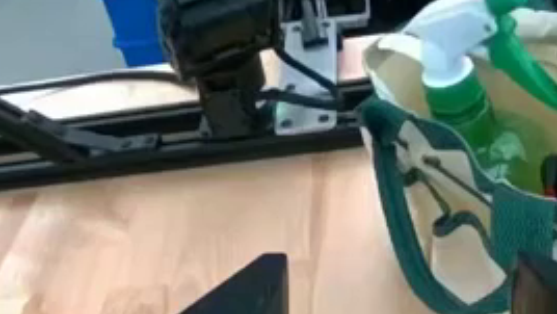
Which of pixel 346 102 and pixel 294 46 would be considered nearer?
pixel 346 102

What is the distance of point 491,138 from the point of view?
0.359 metres

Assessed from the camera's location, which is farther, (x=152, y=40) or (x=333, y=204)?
(x=152, y=40)

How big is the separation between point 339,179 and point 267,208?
61 millimetres

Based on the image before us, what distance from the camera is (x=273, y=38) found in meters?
0.526

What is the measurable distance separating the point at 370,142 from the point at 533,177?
0.297 ft

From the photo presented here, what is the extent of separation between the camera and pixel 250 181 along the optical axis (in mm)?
539

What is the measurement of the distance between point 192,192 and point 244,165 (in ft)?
0.158

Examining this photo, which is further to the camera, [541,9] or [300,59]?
[300,59]

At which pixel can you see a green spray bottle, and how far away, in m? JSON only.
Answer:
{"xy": [464, 98], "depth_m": 0.346}

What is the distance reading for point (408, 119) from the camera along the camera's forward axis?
0.317 metres

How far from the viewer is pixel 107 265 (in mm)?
494

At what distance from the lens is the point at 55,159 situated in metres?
0.572

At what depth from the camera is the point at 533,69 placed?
1.043 ft

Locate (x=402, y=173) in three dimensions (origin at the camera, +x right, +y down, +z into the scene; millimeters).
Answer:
(63, 8, 337)

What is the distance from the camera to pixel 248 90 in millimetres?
539

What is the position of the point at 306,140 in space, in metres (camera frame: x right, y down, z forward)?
(0.024, -0.013, 0.549)

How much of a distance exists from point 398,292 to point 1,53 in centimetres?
281.4
